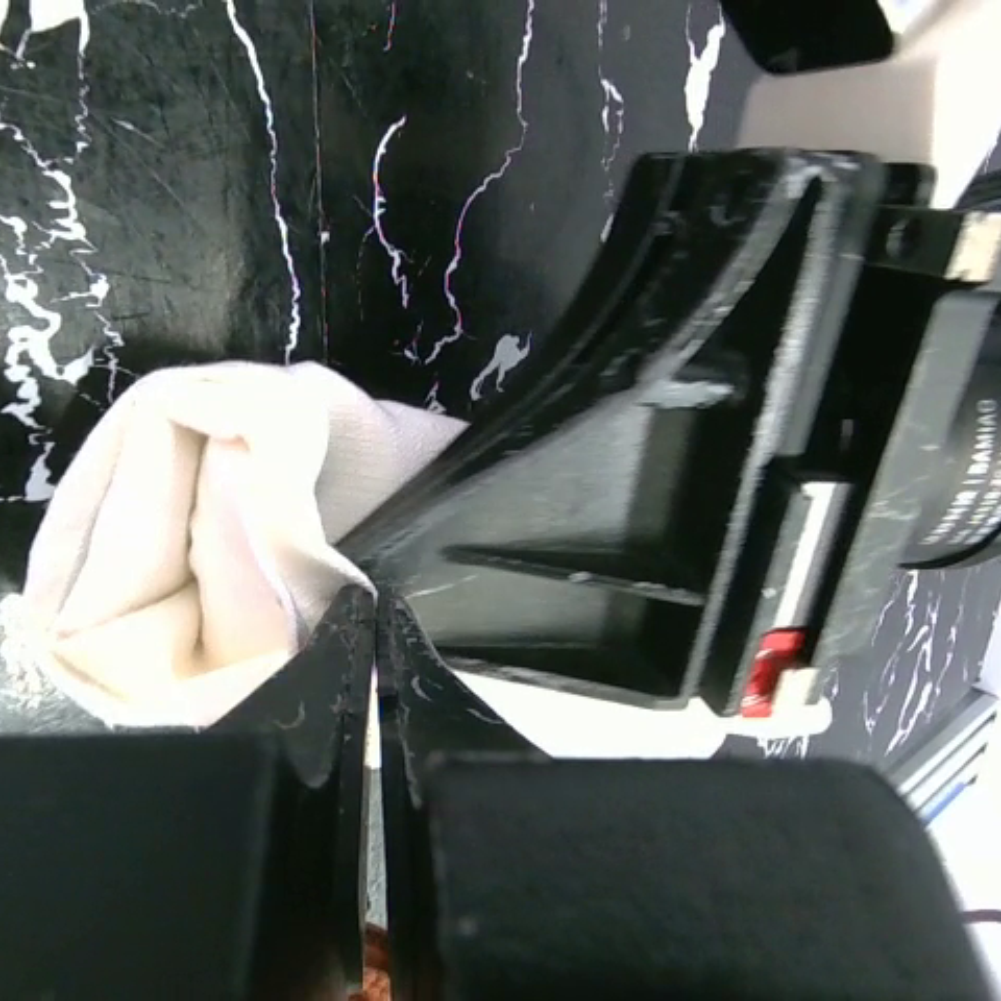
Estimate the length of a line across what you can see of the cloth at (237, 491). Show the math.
Real size ≈ 7.7 cm
Opposite edges: (96, 713), (318, 365)
Size in the image = sqrt((318 - 96)^2 + (713 - 365)^2) = 413 px
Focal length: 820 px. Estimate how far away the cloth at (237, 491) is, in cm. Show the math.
Distance from the camera = focal length * real size / size in the image = 820 * 7.7 / 413 = 15.3 cm
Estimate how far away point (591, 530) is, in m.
0.156
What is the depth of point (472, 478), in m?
0.149
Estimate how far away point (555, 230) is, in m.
0.211
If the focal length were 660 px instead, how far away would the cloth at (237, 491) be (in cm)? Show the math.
Distance from the camera = focal length * real size / size in the image = 660 * 7.7 / 413 = 12.3 cm
